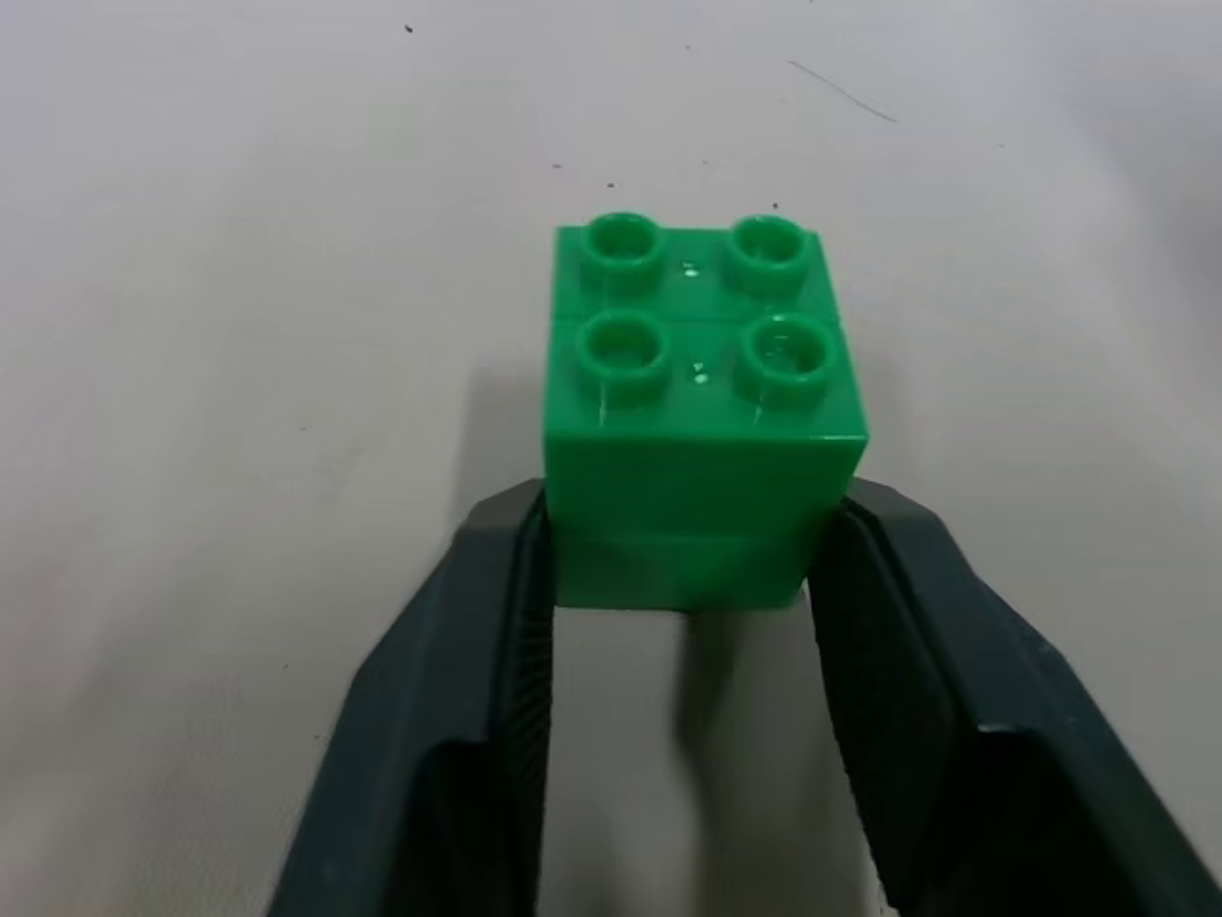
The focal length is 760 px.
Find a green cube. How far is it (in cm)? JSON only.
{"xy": [707, 434], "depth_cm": 7.9}
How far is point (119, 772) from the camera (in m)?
0.084
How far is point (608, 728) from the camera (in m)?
0.088
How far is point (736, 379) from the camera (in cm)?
8.2
